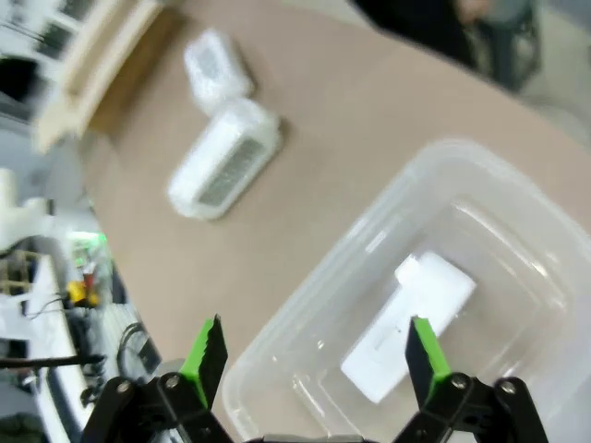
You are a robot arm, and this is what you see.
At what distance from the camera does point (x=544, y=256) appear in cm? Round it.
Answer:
around 25 cm
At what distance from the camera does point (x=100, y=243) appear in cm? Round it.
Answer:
around 91 cm
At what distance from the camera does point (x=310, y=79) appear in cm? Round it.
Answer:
around 44 cm
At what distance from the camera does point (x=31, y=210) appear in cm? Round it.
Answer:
around 73 cm
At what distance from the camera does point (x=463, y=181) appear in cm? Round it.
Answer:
around 27 cm
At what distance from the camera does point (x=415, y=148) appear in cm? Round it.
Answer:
around 35 cm
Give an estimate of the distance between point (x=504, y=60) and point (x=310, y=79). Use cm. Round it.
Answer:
around 87 cm
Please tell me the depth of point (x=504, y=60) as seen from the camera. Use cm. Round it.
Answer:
around 86 cm
